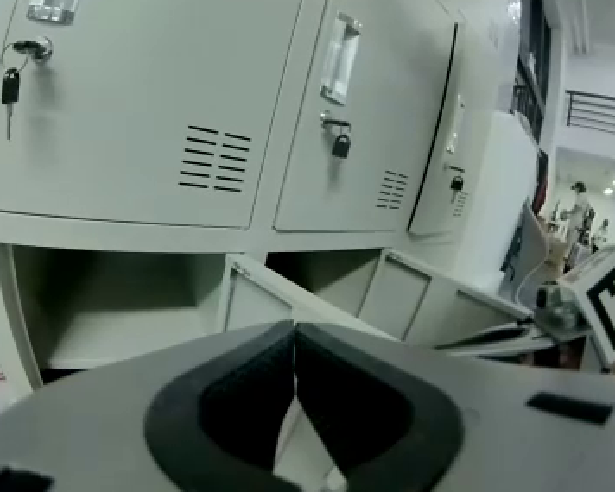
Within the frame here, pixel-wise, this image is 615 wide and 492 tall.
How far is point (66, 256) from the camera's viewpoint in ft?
1.48

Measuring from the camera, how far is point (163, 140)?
20.2cm

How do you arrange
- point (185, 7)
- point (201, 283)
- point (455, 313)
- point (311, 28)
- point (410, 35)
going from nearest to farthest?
point (185, 7) → point (311, 28) → point (410, 35) → point (455, 313) → point (201, 283)

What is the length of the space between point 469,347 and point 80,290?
59.4 cm

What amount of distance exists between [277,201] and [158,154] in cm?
14.1

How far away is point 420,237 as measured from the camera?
0.54m

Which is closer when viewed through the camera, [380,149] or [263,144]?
[263,144]

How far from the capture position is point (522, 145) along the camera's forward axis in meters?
0.67

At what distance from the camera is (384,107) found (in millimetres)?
331

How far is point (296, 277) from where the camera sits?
71.5cm

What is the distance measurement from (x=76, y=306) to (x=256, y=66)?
489 millimetres

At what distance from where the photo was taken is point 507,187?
69.9cm

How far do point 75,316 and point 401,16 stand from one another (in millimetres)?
711

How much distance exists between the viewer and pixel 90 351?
1.064ft

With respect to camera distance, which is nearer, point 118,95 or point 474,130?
point 118,95

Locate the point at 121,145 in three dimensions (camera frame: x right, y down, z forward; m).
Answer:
(-0.161, -0.081, 0.183)

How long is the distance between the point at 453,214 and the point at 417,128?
285 mm

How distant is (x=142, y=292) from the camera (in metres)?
0.47

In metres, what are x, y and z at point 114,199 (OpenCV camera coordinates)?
(-0.174, -0.036, 0.200)

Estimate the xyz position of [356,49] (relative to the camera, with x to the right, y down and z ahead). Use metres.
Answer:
(0.065, -0.241, 0.264)

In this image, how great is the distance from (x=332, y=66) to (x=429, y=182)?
0.975 feet

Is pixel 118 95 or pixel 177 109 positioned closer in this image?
pixel 118 95

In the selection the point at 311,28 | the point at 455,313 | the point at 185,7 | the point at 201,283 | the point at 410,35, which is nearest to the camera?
the point at 185,7
